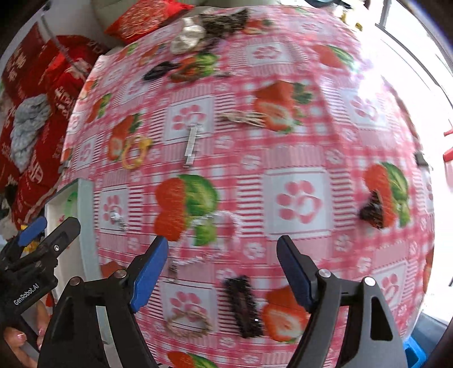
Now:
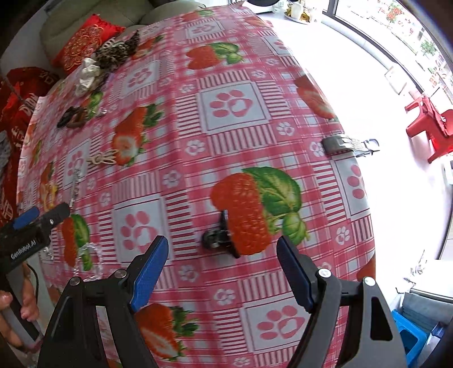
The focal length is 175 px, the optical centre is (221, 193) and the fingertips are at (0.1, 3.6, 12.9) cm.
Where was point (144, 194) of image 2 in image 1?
[307, 164]
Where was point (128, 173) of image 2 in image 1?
[285, 141]
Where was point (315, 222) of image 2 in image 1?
[413, 211]
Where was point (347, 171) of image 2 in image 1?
[426, 179]
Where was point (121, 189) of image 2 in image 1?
[277, 155]
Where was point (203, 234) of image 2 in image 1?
[360, 208]
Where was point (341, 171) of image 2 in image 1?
[423, 178]
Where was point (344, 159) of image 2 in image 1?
[425, 170]
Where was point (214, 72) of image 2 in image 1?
[344, 75]
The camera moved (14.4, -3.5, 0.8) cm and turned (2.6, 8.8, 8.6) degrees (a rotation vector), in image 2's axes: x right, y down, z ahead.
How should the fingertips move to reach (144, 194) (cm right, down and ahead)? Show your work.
Match in image 1: (307, 164)
Lens distortion: too large to triangulate
Depth ≈ 17.5 cm
Right of the camera ≈ -8.3 cm
Down from the camera ≈ 0.1 cm
From the fingertips = (right, down, depth) − fingertips = (-8.3, 0.1, 17.5) − (0.1, 3.6, 12.9) = (-8.4, -3.5, 4.6) cm
Between the fingers? no
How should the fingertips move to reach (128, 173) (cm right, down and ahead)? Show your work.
Match in image 1: (285, 141)
Lens distortion: too large to triangulate
Depth ≈ 18.2 cm
Right of the camera ≈ -10.9 cm
Down from the camera ≈ -2.3 cm
From the fingertips = (right, down, depth) − fingertips = (-10.9, -2.3, 18.2) − (0.1, 3.6, 12.9) = (-11.0, -5.9, 5.3) cm
Between the fingers? no
